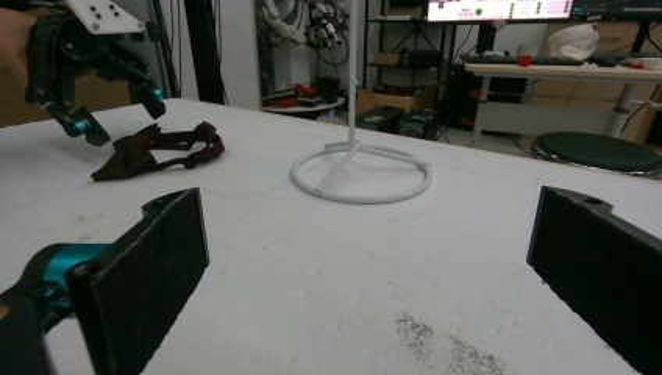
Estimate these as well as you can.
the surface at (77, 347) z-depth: 6.2 in
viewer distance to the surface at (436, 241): 9.2 in
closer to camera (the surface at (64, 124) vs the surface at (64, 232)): the surface at (64, 232)
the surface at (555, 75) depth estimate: 46.5 in
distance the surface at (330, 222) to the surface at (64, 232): 7.6 in
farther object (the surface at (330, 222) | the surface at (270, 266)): the surface at (330, 222)
